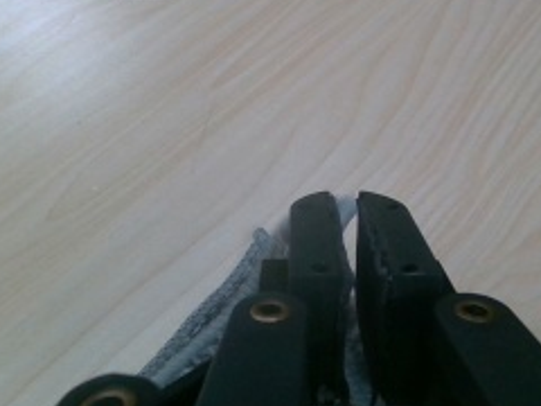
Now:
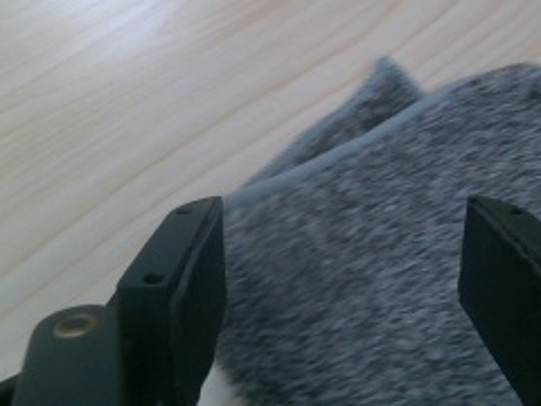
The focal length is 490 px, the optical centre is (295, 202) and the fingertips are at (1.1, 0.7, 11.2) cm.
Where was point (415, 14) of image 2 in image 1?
[293, 170]
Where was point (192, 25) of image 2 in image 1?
[81, 206]
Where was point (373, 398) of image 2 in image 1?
out of view
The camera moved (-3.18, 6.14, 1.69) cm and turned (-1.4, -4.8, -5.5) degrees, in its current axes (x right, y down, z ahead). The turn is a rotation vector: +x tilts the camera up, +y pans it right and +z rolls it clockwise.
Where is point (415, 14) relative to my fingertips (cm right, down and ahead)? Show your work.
Match in image 1: (293, 170)
Lens distortion: small
With the camera's turn undone = (293, 170) rotated by (1.4, 4.8, 5.5) degrees = (338, 160)
Parallax in y = 160 - 14 = 146 px
Pixels from centre = 160 - 202 = -42 px
Depth = (focal length * move down - pixels from centre * move ahead) / parallax = (490 * 6.14 - (-42) * 1.69) / 146 = (3008.6 - (-70.98)) / 146 = 3079.58 / 146 = 21.1 cm
Right of the camera = (x - centre x) * depth / focal length = (415 - 295) * 21.1 / 490 = 5.2 cm
Down from the camera = (y - centre y) * depth / focal length = (14 - 202) * 21.1 / 490 = -8.1 cm
From the fingertips = (right, down, depth) - fingertips = (5.2, -8.1, 21.1) - (1.1, 0.7, 11.2) = (4.1, -8.8, 9.9) cm
Would closing now pinch that exact spot? no
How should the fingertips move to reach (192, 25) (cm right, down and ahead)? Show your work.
Match in image 1: (81, 206)
Lens distortion: small
With the camera's turn undone = (81, 206) rotated by (1.4, 4.8, 5.5) degrees = (129, 176)
Parallax in y = 176 - 25 = 151 px
Pixels from centre = 176 - 202 = -26 px
Depth = (focal length * move down - pixels from centre * move ahead) / parallax = (490 * 6.14 - (-26) * 1.69) / 151 = (3008.6 - (-43.94)) / 151 = 3052.54 / 151 = 20.2 cm
Right of the camera = (x - centre x) * depth / focal length = (192 - 295) * 20.2 / 490 = -4.2 cm
Down from the camera = (y - centre y) * depth / focal length = (25 - 202) * 20.2 / 490 = -7.3 cm
From the fingertips = (right, down, depth) - fingertips = (-4.2, -7.3, 20.2) - (1.1, 0.7, 11.2) = (-5.3, -8.0, 9.0) cm
Would closing now pinch that exact spot? no
